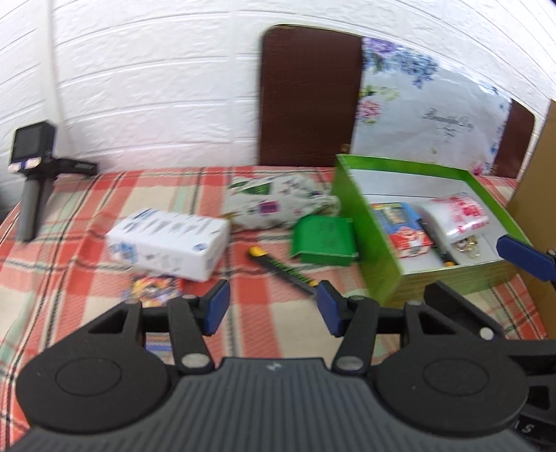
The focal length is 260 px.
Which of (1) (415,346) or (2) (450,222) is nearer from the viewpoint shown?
(1) (415,346)

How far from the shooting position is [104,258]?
253 millimetres

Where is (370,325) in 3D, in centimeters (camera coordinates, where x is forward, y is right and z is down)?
(7.6, 3.0, 3.2)

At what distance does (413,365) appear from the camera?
0.180 ft

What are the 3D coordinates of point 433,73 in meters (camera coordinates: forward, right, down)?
(0.360, 0.292, -0.283)

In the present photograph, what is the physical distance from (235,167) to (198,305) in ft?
1.200

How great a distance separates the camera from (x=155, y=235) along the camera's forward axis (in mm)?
229

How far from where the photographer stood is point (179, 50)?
308 mm

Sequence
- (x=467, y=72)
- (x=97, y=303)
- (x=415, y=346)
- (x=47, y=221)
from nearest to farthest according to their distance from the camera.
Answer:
1. (x=415, y=346)
2. (x=97, y=303)
3. (x=47, y=221)
4. (x=467, y=72)

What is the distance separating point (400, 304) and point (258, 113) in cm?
35.1

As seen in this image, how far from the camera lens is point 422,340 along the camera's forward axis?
0.212 feet

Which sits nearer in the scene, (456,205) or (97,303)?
(97,303)

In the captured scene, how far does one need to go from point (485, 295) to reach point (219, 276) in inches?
13.16

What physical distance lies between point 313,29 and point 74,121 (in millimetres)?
430

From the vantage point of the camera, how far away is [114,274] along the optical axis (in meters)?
0.239

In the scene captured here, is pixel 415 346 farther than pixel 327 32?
No

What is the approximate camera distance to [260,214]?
29.0 cm

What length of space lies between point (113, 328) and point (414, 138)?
1.779 ft

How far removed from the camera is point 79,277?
22.5cm

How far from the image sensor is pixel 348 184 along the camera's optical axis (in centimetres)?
30.4

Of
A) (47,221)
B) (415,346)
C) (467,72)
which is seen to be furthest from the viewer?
(467,72)

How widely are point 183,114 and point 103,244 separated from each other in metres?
0.241

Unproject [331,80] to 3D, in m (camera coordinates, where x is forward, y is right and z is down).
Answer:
(0.363, 0.086, -0.230)
